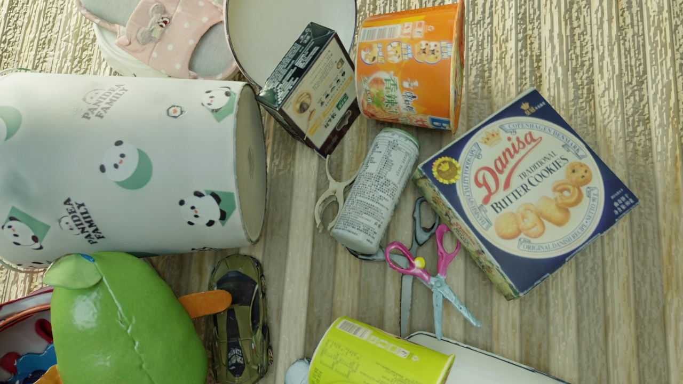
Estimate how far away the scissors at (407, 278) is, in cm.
57.5
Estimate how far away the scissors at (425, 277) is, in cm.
55.2
